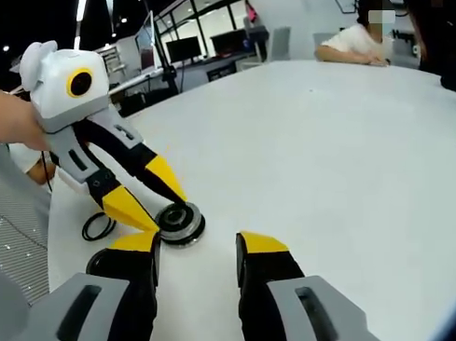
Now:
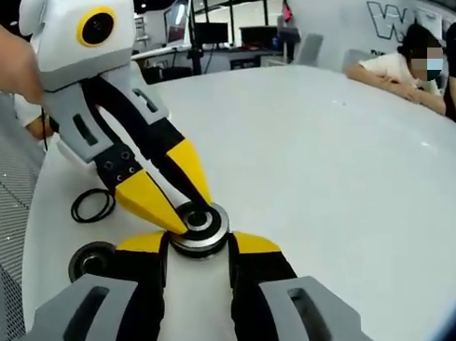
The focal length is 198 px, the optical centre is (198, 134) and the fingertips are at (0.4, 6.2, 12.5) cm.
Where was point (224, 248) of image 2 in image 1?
[202, 236]
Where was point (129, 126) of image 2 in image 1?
[114, 153]
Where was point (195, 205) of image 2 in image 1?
[176, 205]
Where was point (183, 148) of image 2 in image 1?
[157, 162]
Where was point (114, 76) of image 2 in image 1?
[98, 117]
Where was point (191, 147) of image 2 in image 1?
[164, 161]
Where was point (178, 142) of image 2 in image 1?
[152, 158]
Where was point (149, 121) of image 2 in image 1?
[129, 147]
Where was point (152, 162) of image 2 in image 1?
[137, 177]
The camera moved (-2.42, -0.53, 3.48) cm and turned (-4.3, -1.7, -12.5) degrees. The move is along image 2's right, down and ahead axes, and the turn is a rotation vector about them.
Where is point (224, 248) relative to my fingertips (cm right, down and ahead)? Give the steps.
Match in image 1: (202, 236)
Lens distortion: too large to triangulate
Estimated depth: about 11.9 cm
Right of the camera: about 1.8 cm
Down from the camera: about 7.8 cm
Offset = (right, down, depth) - fingertips = (1.8, 7.8, 11.9) - (0.4, 6.2, 12.5) = (1.4, 1.6, -0.6) cm
Between the fingers? maybe
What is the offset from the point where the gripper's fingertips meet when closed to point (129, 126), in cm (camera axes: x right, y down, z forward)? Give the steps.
Match in image 1: (114, 153)
Lens distortion: too large to triangulate
Estimated depth: about 14.5 cm
Right of the camera: about -5.4 cm
Down from the camera: about -0.7 cm
Offset = (right, down, depth) - fingertips = (-5.4, -0.7, 14.5) - (0.4, 6.2, 12.5) = (-5.8, -6.9, 2.0) cm
Between the fingers? no
